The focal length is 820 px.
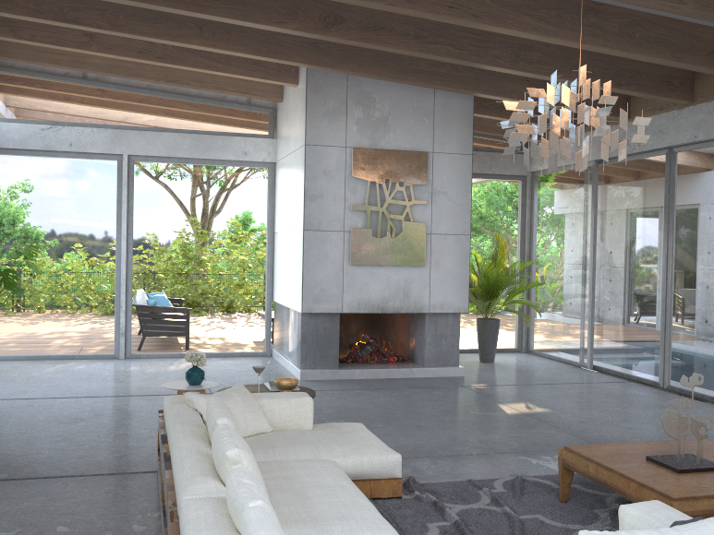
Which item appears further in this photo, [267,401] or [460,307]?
[460,307]

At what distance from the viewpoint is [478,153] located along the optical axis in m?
12.1

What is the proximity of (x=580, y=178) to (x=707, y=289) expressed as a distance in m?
2.87

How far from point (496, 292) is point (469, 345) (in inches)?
58.7

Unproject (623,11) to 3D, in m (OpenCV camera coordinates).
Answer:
(2.29, -2.20, 6.96)

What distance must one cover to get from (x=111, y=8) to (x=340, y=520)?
630cm

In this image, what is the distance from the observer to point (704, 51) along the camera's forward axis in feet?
23.5

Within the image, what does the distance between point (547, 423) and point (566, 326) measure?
423 centimetres

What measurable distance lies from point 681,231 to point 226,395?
591cm

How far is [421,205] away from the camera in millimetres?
9669

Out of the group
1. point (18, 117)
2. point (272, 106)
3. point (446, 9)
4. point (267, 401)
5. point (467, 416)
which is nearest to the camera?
point (267, 401)

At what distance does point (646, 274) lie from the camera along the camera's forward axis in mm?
9570

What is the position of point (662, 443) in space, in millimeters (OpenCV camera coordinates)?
(1890, 1088, 4994)

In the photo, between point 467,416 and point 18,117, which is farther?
point 18,117

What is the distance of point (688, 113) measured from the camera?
8.60 metres

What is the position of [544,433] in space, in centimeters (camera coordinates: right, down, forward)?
(157, 139, 679)

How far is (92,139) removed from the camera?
35.1 feet

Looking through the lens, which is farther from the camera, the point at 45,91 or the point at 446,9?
the point at 45,91

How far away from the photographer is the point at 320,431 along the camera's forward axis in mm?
5366

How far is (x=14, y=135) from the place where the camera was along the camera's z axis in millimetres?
10481

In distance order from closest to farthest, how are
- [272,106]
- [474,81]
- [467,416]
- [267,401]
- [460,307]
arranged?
[267,401] < [467,416] < [474,81] < [460,307] < [272,106]

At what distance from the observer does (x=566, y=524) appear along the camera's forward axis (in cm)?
450

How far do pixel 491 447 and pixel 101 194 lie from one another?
6724mm
